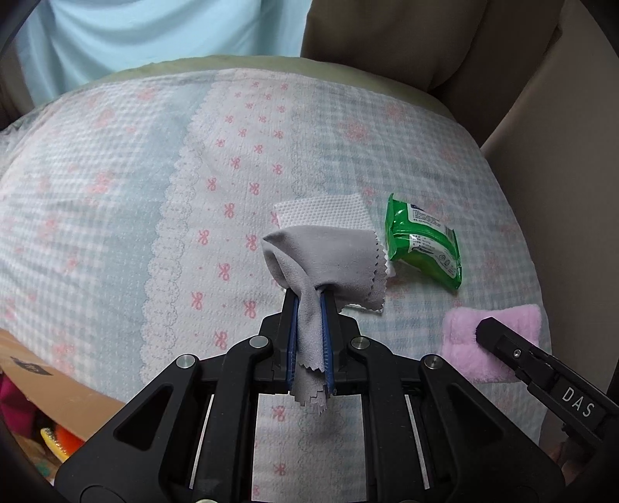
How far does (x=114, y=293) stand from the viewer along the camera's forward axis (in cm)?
17.1

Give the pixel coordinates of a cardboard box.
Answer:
(47, 387)

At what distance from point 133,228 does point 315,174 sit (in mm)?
212

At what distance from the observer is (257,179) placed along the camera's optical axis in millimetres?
249

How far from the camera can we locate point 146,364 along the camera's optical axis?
0.15m

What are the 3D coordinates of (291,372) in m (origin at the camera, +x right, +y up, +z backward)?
(-0.006, -0.045, -0.070)

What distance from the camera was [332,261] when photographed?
125mm

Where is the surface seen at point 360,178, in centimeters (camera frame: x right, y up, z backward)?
(6.1, 7.1, -27.5)

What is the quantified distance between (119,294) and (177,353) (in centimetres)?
8.4

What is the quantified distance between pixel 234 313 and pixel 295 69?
431 mm

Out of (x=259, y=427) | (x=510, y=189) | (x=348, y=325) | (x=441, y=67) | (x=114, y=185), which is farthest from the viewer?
(x=510, y=189)

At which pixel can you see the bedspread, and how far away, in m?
(116, 194), 0.212 m

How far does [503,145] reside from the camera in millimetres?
462

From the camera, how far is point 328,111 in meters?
0.32

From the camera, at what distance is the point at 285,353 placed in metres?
0.07

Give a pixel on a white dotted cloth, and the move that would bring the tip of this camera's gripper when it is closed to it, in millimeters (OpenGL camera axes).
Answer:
(325, 213), offset (16, 59, -112)

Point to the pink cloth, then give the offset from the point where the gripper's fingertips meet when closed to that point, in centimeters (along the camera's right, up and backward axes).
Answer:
(464, 341), offset (9.4, -2.8, 1.9)

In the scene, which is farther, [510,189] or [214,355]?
[510,189]

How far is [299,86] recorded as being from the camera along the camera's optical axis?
33.7 cm

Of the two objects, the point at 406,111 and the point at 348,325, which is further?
the point at 406,111

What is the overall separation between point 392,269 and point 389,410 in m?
0.18

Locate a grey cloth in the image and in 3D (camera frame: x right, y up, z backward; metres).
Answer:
[329, 255], at (0.010, -0.010, -0.126)
